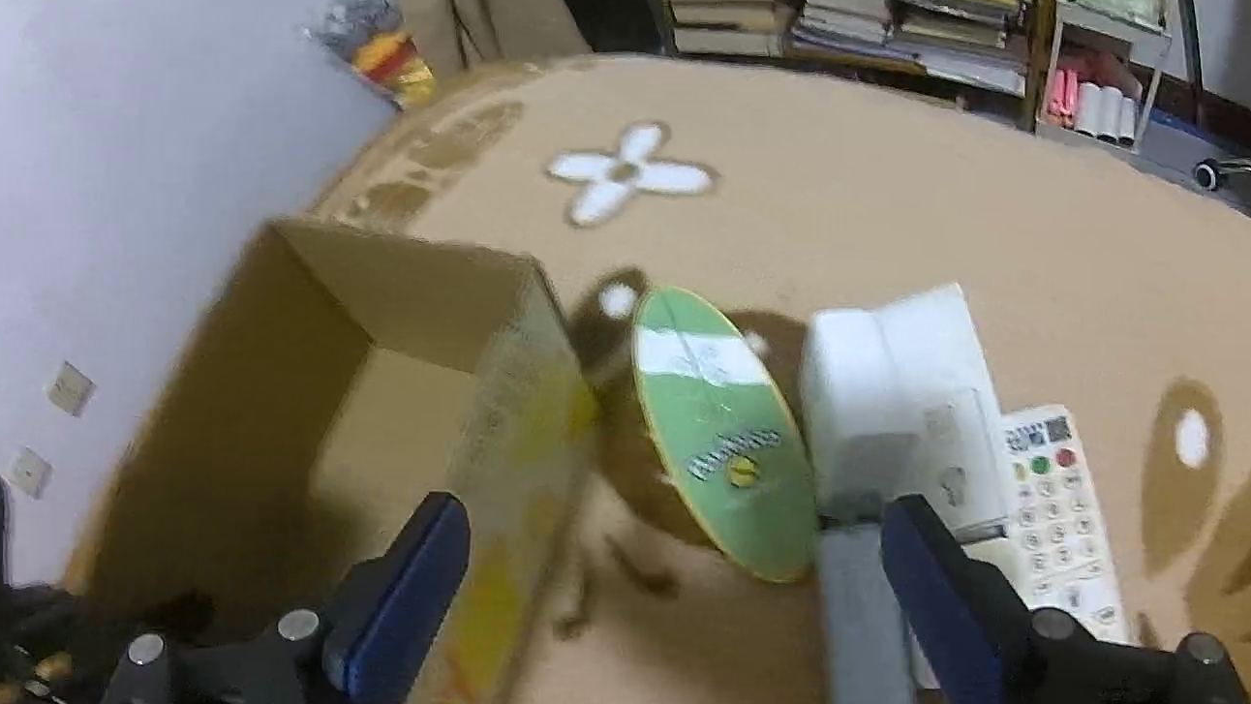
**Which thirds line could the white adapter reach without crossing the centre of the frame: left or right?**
Right

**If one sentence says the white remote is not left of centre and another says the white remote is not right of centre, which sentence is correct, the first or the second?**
The first

